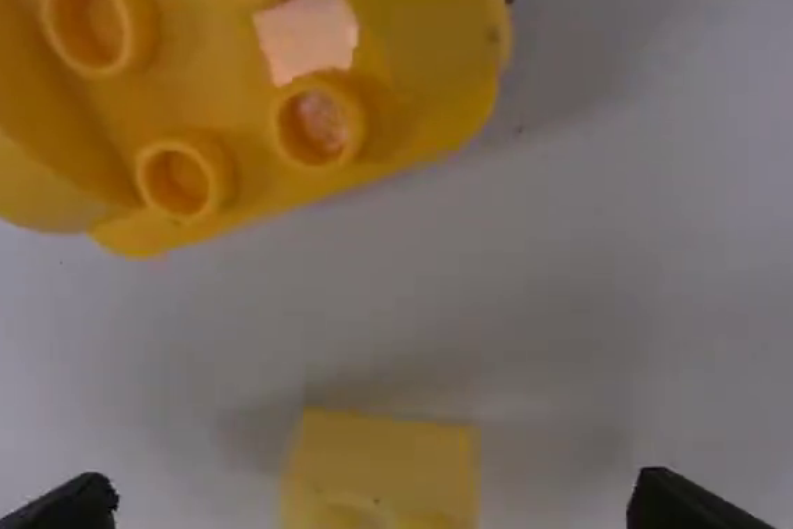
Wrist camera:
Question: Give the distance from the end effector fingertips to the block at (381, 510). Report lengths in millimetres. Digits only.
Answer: 11

